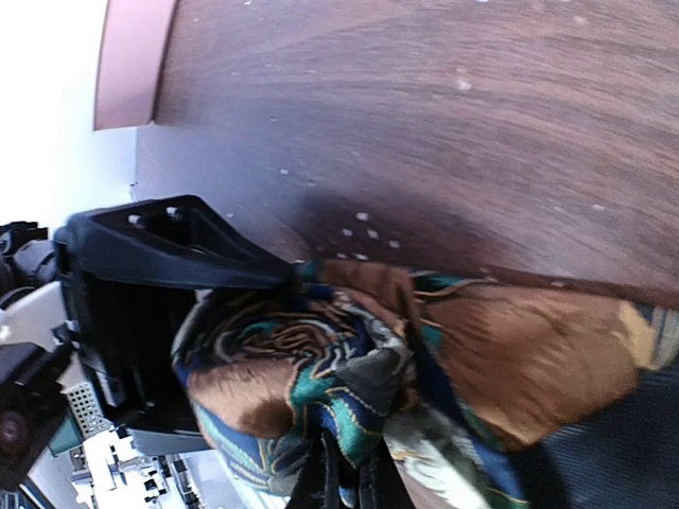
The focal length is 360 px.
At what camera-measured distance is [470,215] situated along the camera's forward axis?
88mm

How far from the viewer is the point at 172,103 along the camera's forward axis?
1.058 ft

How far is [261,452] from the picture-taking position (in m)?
0.085

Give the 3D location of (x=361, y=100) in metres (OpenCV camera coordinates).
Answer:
(0.006, -0.051, 0.114)

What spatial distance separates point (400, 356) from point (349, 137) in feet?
0.244

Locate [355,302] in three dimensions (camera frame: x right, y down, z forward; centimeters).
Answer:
(0.3, 1.5, 10.6)

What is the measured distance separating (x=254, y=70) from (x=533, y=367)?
0.184 m

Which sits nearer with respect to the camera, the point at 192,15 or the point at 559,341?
the point at 559,341

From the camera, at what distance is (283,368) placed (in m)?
0.090

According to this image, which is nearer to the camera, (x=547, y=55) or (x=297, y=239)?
(x=547, y=55)

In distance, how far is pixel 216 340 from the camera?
4.25 inches

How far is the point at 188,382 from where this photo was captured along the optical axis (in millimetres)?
102

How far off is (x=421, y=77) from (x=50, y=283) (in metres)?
0.189

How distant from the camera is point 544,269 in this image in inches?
2.91

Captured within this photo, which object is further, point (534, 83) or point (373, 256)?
point (373, 256)

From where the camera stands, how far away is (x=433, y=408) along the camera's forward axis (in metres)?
0.091
